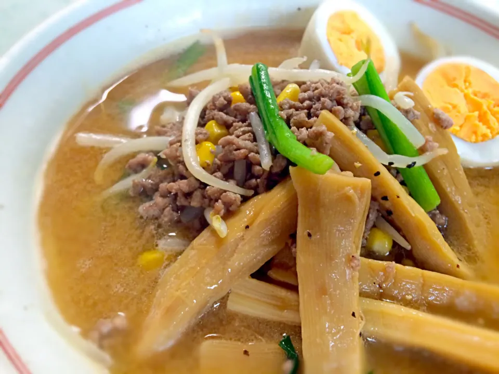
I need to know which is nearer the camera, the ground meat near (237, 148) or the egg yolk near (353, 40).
The ground meat.
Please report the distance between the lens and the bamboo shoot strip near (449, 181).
206 millimeters.
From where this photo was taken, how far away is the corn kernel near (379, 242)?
195 millimeters.
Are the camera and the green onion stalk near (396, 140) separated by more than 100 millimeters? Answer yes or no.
Yes.
